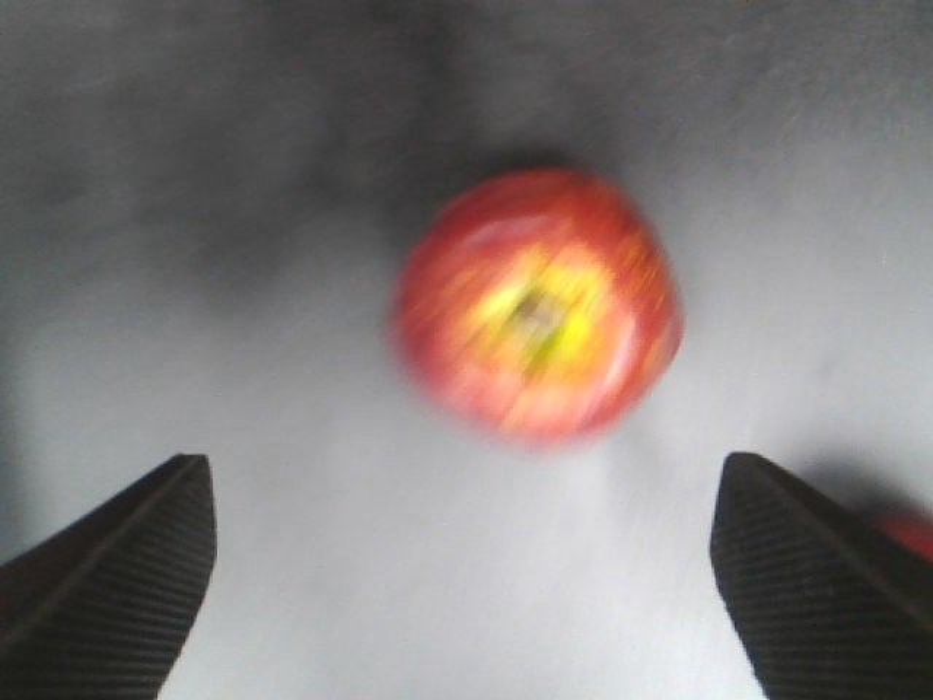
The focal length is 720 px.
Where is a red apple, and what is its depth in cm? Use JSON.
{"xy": [540, 324], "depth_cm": 15.2}
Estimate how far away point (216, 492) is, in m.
0.213
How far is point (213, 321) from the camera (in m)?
0.231
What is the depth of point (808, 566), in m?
0.088
